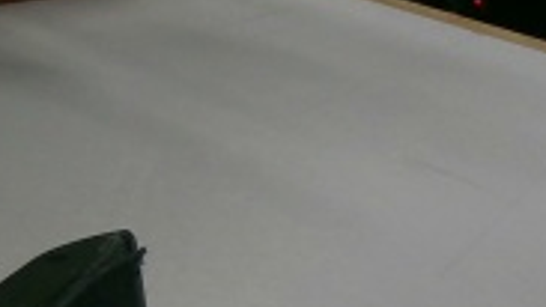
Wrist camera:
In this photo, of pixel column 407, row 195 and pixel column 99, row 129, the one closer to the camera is pixel column 407, row 195.
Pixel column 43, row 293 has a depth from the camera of 73 mm.
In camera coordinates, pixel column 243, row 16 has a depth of 470 mm.
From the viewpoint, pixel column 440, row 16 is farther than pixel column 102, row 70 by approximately 164 mm.
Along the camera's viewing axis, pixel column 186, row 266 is 214 mm out.
